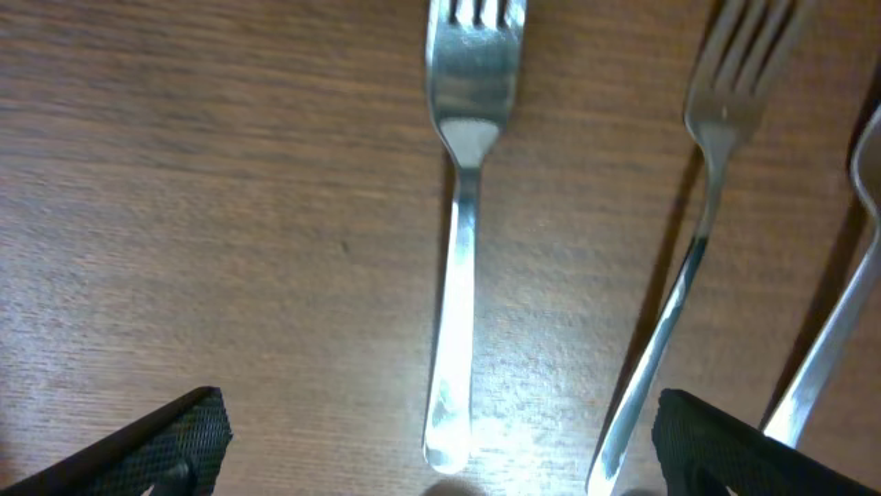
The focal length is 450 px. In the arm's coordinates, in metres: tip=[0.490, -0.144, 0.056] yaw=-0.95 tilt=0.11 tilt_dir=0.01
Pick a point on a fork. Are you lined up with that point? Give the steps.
Fork: at (475, 29)
Spot straight below the gripper: (425, 288)
Error right in the image ≈ 0.014 m
Error up in the image ≈ 0.080 m
Image right, in the arm's axes = (cos(yaw), sin(yaw)) = (cos(-0.95), sin(-0.95)) = (0.582, -0.813)
Image up, in the arm's axes = (-sin(yaw), cos(yaw)) = (0.813, 0.582)
Move = error right × image right + error up × image up = 0.014 × (0.582, -0.813) + 0.080 × (0.813, 0.582) = (0.073, 0.035) m
New position = tip + move = (0.490, -0.144) + (0.073, 0.035) = (0.563, -0.109) m
Length of the move = √(0.073² + 0.035²) = 0.081 m
Lined up (within 0.02 m)? 0.081 ≥ 0.02, so no
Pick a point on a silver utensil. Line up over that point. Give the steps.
Silver utensil: at (788, 420)
Spot straight below the gripper: (425, 288)
Error right in the image ≈ 0.147 m
Error up in the image ≈ -0.061 m
Image right, in the arm's axes = (cos(yaw), sin(yaw)) = (cos(-0.95), sin(-0.95)) = (0.582, -0.813)
Image up, in the arm's axes = (-sin(yaw), cos(yaw)) = (0.813, 0.582)
Move = error right × image right + error up × image up = 0.147 × (0.582, -0.813) + (-0.061) × (0.813, 0.582) = (0.036, -0.155) m
New position = tip + move = (0.490, -0.144) + (0.036, -0.155) = (0.526, -0.299) m
Length of the move = √(0.036² + (-0.155)²) = 0.159 m
Already lined up (within 0.02 m)? 0.159 ≥ 0.02, so no
